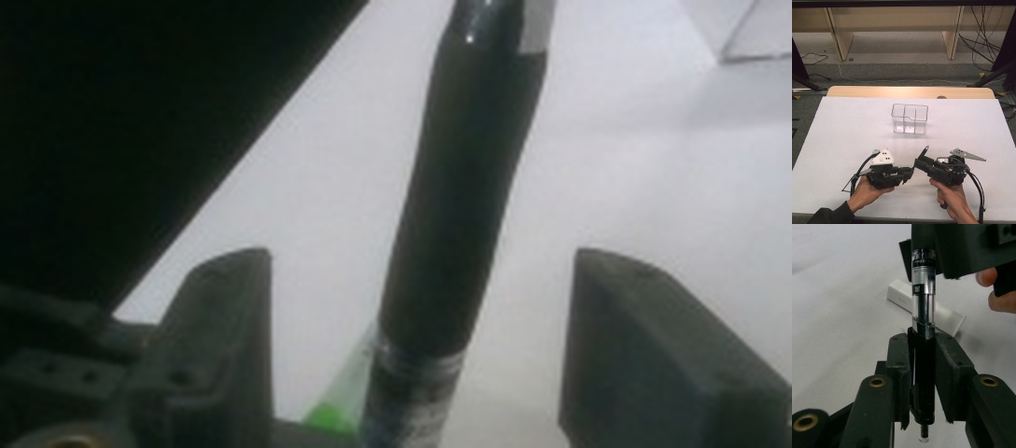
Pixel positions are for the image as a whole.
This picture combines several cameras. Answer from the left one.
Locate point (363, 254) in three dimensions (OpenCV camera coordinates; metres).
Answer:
(-0.014, 0.013, 0.355)

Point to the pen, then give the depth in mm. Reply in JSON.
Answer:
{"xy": [473, 126], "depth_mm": 88}

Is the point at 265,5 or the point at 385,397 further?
the point at 265,5

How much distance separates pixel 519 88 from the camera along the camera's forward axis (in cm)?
8.7

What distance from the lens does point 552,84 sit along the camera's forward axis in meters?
0.353

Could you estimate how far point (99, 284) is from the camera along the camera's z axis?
1.228 metres

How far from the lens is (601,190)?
28.3cm

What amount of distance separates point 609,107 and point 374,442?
0.230m

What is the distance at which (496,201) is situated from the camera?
0.093 m

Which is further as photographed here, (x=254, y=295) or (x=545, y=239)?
(x=545, y=239)

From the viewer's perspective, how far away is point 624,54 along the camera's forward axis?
0.334 meters

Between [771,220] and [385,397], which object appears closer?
[385,397]

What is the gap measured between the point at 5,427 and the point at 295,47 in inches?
50.39

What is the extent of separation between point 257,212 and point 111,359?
29.7 centimetres

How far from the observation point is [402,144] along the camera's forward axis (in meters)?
0.405

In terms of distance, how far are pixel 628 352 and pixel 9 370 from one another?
0.131 meters

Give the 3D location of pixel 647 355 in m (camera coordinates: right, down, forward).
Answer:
(0.025, 0.013, 0.082)

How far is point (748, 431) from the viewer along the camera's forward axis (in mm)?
72
